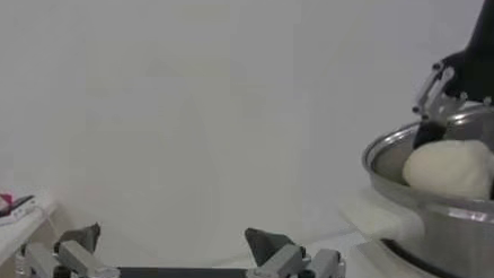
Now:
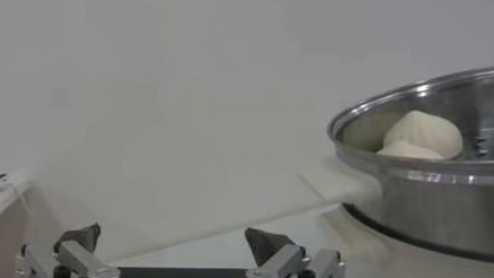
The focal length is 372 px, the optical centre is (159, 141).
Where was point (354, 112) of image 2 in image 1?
[388, 140]
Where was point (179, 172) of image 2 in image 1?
[205, 195]
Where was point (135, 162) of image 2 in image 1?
[161, 185]
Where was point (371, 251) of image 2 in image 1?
out of view
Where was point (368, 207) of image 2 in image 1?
[409, 243]
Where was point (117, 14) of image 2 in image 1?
[145, 40]
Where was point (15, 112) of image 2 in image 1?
[44, 135]
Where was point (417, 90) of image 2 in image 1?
[454, 119]
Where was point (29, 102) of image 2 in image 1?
[58, 125]
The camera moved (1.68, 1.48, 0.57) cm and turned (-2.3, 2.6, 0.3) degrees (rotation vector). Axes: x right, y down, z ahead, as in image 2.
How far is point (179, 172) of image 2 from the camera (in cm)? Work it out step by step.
Same point in image 1: (205, 195)
Lens distortion: small
Without the rotation = (205, 195) rotated by (2.3, -2.6, -0.3) degrees = (188, 179)
Shift in x = 188 − 179 = 9 px, too small to triangulate
Depth ≈ 67.4 cm
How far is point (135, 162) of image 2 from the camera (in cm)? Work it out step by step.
Same point in image 1: (161, 185)
Lens distortion: small
Without the rotation = (161, 185) rotated by (2.3, -2.6, -0.3) degrees = (144, 170)
Shift in x = 144 − 135 = 9 px, too small to triangulate
Depth ≈ 67.4 cm
